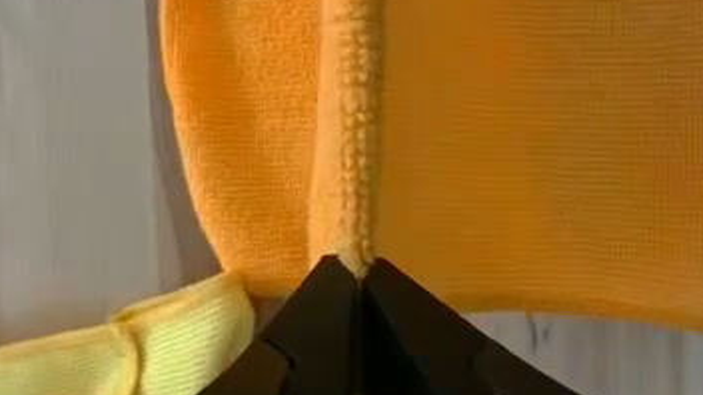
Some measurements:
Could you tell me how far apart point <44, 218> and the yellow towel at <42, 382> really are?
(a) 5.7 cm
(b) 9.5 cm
(a)
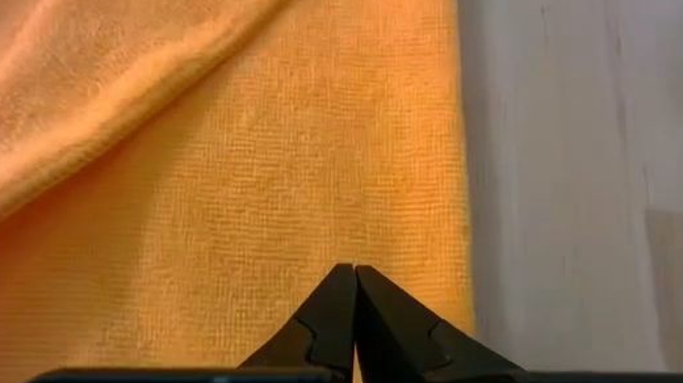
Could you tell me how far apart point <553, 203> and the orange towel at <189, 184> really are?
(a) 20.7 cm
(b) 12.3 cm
(b)
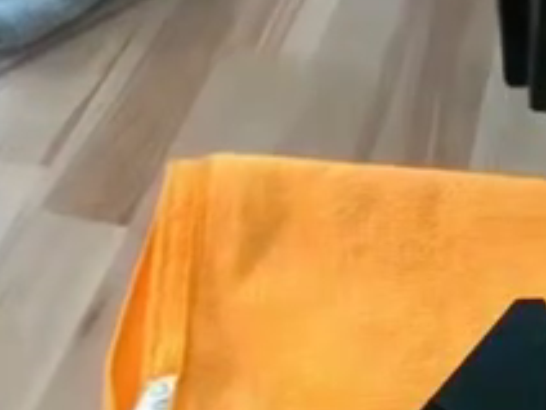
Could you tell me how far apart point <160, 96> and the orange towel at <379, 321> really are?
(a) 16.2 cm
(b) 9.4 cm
(a)
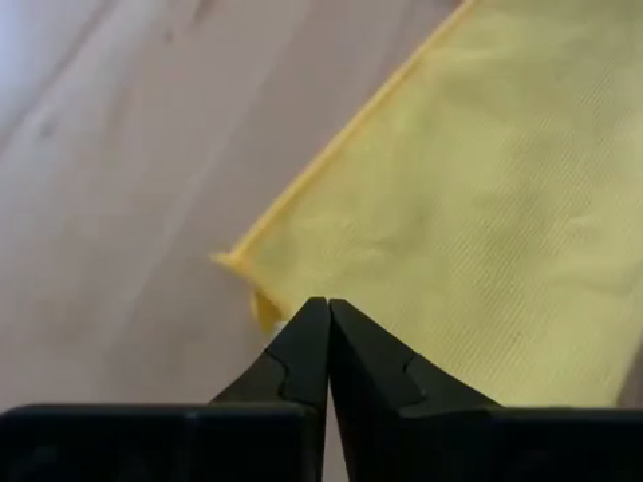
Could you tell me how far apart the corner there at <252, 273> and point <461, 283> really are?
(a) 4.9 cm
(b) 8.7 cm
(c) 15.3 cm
(b)
